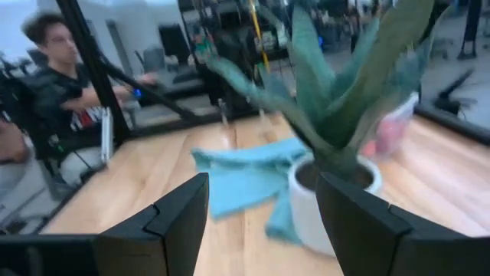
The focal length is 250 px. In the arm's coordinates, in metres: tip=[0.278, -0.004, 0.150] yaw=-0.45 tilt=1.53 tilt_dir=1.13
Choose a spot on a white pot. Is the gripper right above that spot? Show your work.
White pot: pixel (307, 219)
Where the gripper would land: below the image
Offset right in the image ≈ 0.035 m
Offset up in the image ≈ 0.110 m
Image right, in the arm's axes = (cos(yaw), sin(yaw)) = (cos(-0.45), sin(-0.45)) = (0.900, -0.435)
Image up, in the arm's axes = (-sin(yaw), cos(yaw)) = (0.435, 0.900)
Move = offset right × image right + offset up × image up = 0.035 × (0.900, -0.435) + 0.110 × (0.435, 0.900) = (0.079, 0.084) m
Target = tip + move = (0.278, -0.004) + (0.079, 0.084) = (0.357, 0.080) m
Length of the move = √(0.079² + 0.084²) = 0.115 m
Lined up (within 0.02 m)? 0.115 ≥ 0.02, so no
